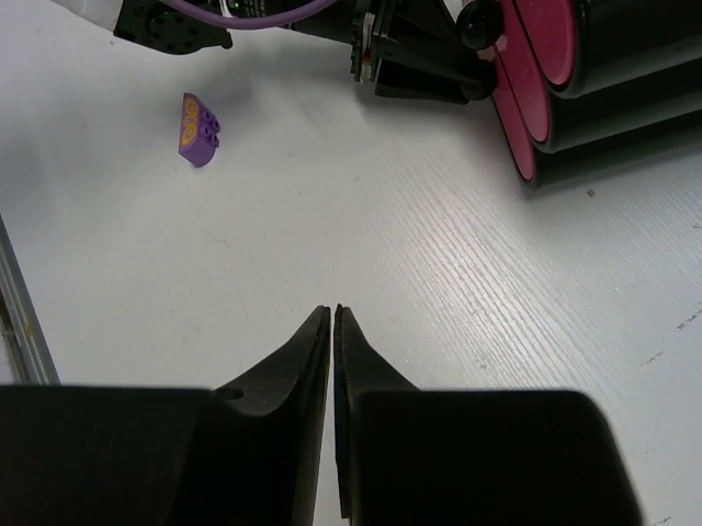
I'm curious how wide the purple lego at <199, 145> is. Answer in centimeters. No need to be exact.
4 cm wide.
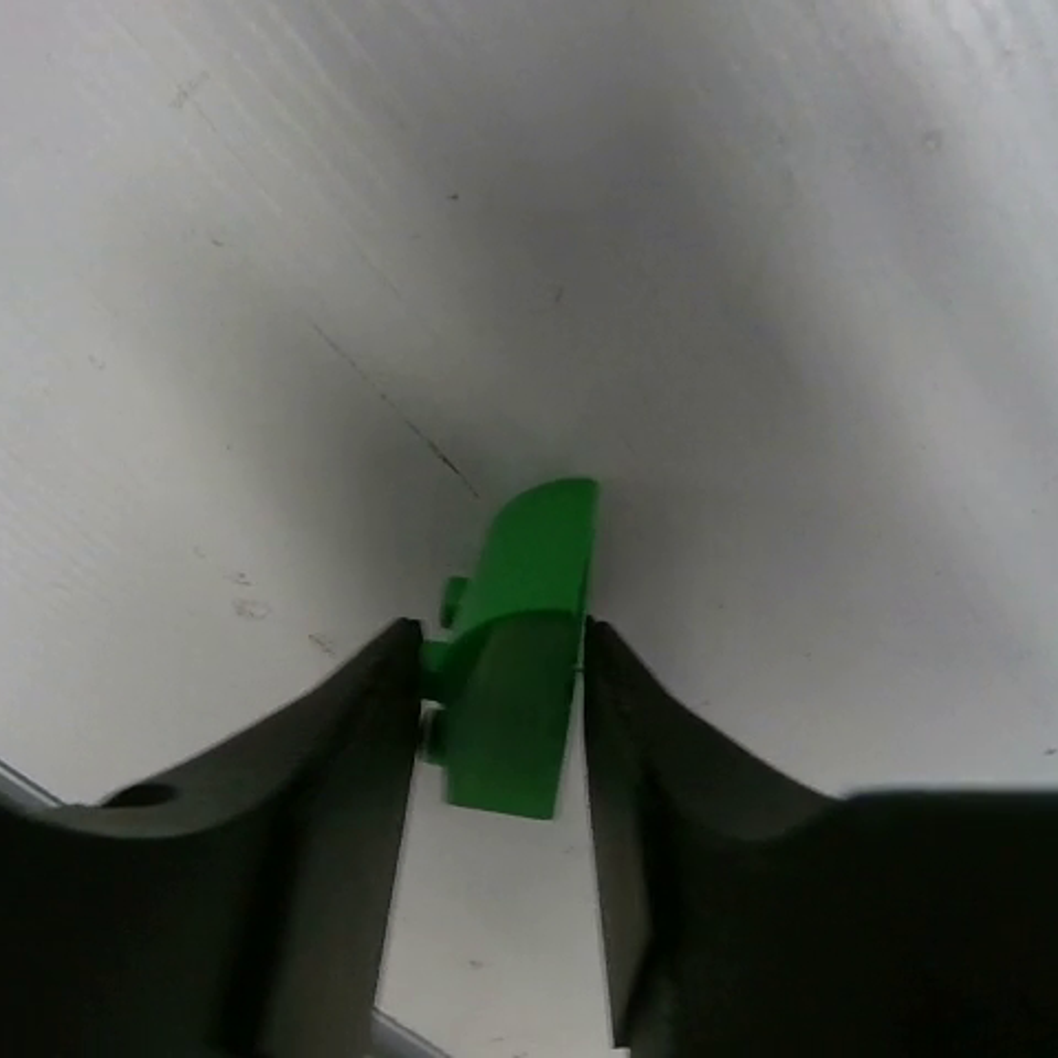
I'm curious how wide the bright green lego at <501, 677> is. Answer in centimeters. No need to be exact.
2 cm wide.
